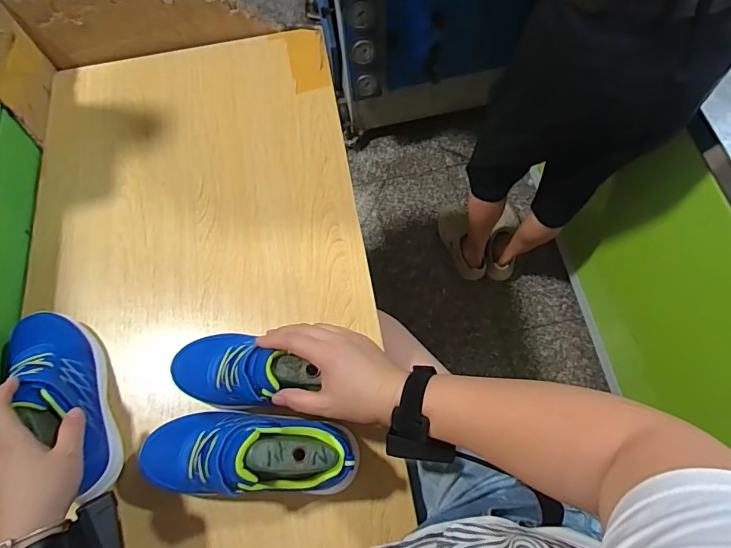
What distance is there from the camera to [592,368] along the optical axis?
4.112 feet

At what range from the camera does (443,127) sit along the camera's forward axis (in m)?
1.57

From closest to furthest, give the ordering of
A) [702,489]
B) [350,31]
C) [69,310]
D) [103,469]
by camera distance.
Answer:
[702,489] < [103,469] < [69,310] < [350,31]

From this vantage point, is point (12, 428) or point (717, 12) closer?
point (12, 428)

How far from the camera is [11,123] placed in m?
0.65

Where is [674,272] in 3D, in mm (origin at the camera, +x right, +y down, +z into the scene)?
(622, -3, 900)

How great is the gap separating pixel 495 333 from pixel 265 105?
0.93m

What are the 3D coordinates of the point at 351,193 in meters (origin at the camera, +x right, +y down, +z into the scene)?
(-0.020, -0.116, 0.644)

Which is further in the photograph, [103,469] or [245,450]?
[103,469]

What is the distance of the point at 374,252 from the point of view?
4.670 feet

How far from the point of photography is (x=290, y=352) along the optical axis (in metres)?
0.45

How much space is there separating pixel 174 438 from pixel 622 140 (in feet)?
2.60

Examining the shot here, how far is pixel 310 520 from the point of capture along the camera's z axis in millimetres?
484

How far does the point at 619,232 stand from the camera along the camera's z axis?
41.56 inches

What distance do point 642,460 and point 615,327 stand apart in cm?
94.9

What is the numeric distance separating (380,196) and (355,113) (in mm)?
283

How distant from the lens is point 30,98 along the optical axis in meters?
0.68

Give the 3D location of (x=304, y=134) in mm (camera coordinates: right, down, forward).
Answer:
(-94, -214, 689)

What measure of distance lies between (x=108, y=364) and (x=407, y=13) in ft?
3.45

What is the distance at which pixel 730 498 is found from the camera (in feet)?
0.77

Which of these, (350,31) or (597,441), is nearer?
(597,441)

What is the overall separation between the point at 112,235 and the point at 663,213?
99.0 centimetres

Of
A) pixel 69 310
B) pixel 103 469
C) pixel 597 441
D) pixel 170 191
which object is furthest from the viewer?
pixel 170 191
